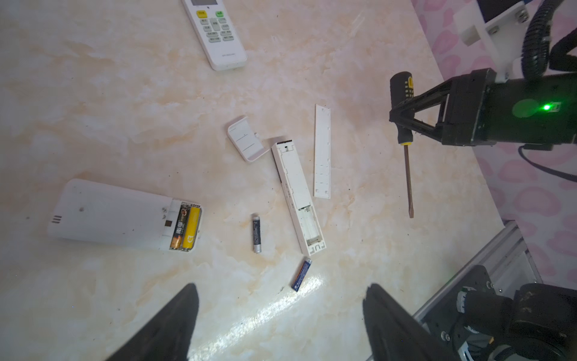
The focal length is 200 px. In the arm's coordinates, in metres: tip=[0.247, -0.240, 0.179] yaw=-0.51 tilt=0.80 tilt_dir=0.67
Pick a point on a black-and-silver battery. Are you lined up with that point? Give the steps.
Black-and-silver battery: pixel (255, 232)
Spot straight below the gripper: (227, 261)
Gap right in the image ≈ 0.034 m
Gap up in the image ≈ 0.032 m
Image right, in the arm's axes = (cos(yaw), sin(yaw)) = (cos(-0.51), sin(-0.51)) = (0.873, -0.488)
Image up, in the arm's axes = (-sin(yaw), cos(yaw)) = (0.488, 0.873)
Move = gap right * image right + gap up * image up = 0.034 * (0.873, -0.488) + 0.032 * (0.488, 0.873) = (0.045, 0.011) m
New position = tip + move = (0.247, -0.240) + (0.045, 0.011) = (0.292, -0.229) m
Distance to move = sqrt(0.045^2 + 0.011^2) = 0.046 m
Lined up (within 0.02 m)? 0.046 >= 0.02, so no
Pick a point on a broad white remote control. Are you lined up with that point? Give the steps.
Broad white remote control: pixel (109, 212)
Spot straight below the gripper: (227, 261)
Gap right in the image ≈ -0.123 m
Gap up in the image ≈ 0.050 m
Image right, in the arm's axes = (cos(yaw), sin(yaw)) = (cos(-0.51), sin(-0.51)) = (0.873, -0.488)
Image up, in the arm's axes = (-sin(yaw), cos(yaw)) = (0.488, 0.873)
Move = gap right * image right + gap up * image up = -0.123 * (0.873, -0.488) + 0.050 * (0.488, 0.873) = (-0.083, 0.104) m
New position = tip + move = (0.247, -0.240) + (-0.083, 0.104) = (0.164, -0.136) m
Distance to move = sqrt((-0.083)^2 + 0.104^2) = 0.133 m
Lined up (within 0.02 m)? 0.133 >= 0.02, so no
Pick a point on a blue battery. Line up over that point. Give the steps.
Blue battery: pixel (302, 274)
Spot straight below the gripper: (227, 261)
Gap right in the image ≈ 0.099 m
Gap up in the image ≈ -0.020 m
Image right, in the arm's axes = (cos(yaw), sin(yaw)) = (cos(-0.51), sin(-0.51)) = (0.873, -0.488)
Image up, in the arm's axes = (-sin(yaw), cos(yaw)) = (0.488, 0.873)
Move = gap right * image right + gap up * image up = 0.099 * (0.873, -0.488) + (-0.020) * (0.488, 0.873) = (0.077, -0.066) m
New position = tip + move = (0.247, -0.240) + (0.077, -0.066) = (0.324, -0.306) m
Distance to move = sqrt(0.077^2 + (-0.066)^2) = 0.101 m
Lined up before moving (within 0.02 m)? 0.101 >= 0.02, so no
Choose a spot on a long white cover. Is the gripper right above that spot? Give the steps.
Long white cover: pixel (322, 149)
Spot straight below the gripper: (227, 261)
Gap right in the image ≈ 0.144 m
Gap up in the image ≈ 0.156 m
Image right, in the arm's axes = (cos(yaw), sin(yaw)) = (cos(-0.51), sin(-0.51)) = (0.873, -0.488)
Image up, in the arm's axes = (-sin(yaw), cos(yaw)) = (0.488, 0.873)
Move = gap right * image right + gap up * image up = 0.144 * (0.873, -0.488) + 0.156 * (0.488, 0.873) = (0.202, 0.066) m
New position = tip + move = (0.247, -0.240) + (0.202, 0.066) = (0.449, -0.174) m
Distance to move = sqrt(0.202^2 + 0.066^2) = 0.213 m
Lined up (within 0.02 m)? 0.213 >= 0.02, so no
